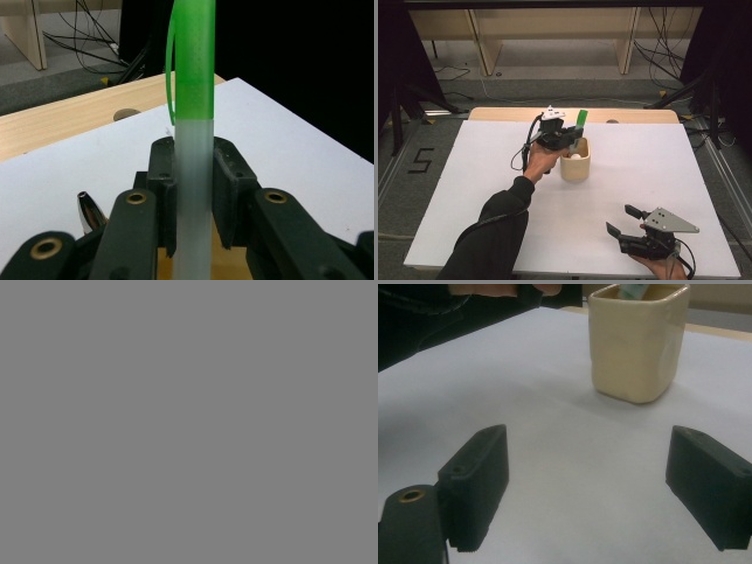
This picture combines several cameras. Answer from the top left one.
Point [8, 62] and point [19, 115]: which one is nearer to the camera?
Point [19, 115]
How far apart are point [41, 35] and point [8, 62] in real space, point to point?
0.3 m
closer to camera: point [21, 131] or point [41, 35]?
Point [21, 131]
